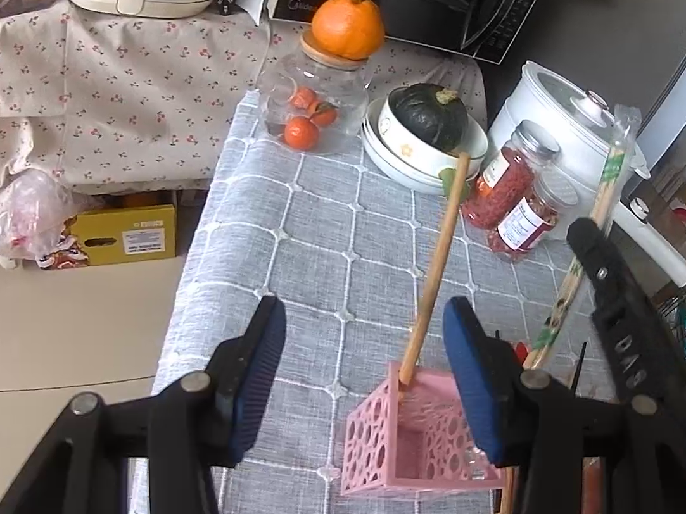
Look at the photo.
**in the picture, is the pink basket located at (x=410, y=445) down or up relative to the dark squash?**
down

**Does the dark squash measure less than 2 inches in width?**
nope

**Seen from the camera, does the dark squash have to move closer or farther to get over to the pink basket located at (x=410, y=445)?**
closer

